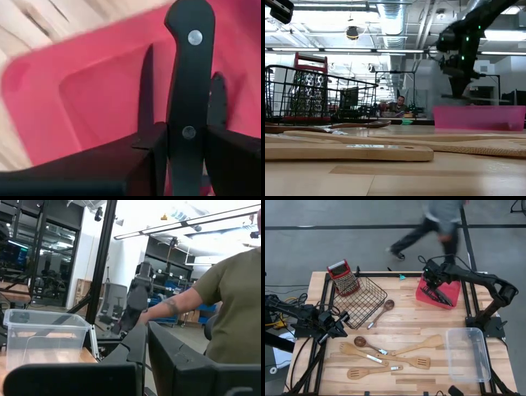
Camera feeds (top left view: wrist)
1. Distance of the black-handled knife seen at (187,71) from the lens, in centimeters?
9 centimeters.
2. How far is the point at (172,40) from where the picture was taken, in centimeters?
The depth is 20 centimeters.
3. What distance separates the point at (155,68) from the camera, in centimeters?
Looks like 21 centimeters.
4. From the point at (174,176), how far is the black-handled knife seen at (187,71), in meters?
approx 0.05 meters
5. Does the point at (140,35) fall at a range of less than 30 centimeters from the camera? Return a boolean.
True
